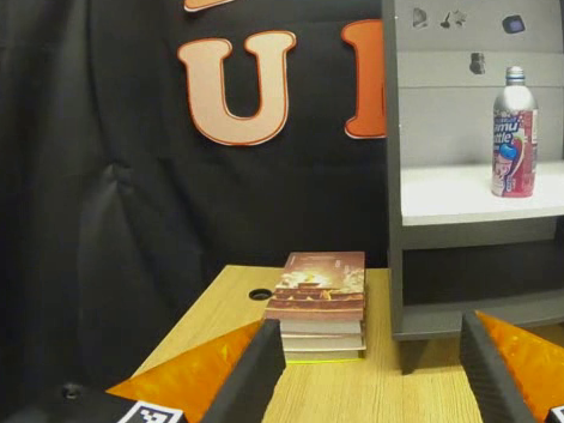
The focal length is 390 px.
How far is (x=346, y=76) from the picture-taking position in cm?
88.2

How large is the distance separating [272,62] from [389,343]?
0.792 m

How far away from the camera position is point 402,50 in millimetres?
666

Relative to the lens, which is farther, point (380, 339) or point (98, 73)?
point (98, 73)

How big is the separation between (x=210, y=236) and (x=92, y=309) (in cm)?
45.5

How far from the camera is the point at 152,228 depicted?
1157 millimetres

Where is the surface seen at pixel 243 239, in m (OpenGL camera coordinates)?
(-0.116, -0.094, -1.151)

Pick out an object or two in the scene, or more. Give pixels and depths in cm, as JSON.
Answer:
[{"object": "light wooden bench", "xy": [346, 421], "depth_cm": 52.5}]

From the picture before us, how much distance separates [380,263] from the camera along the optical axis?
1056 mm

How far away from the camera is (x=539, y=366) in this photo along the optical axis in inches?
3.66

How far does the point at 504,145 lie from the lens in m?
0.449

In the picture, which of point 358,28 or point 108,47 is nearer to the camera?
point 358,28

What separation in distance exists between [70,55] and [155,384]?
1.103 metres

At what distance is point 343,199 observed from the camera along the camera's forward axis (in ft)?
3.305

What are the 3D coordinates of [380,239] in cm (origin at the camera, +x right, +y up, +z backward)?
(26.0, -8.8, -102.2)

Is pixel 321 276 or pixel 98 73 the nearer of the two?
pixel 321 276

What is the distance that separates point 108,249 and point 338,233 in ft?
2.161

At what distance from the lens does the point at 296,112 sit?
3.128ft
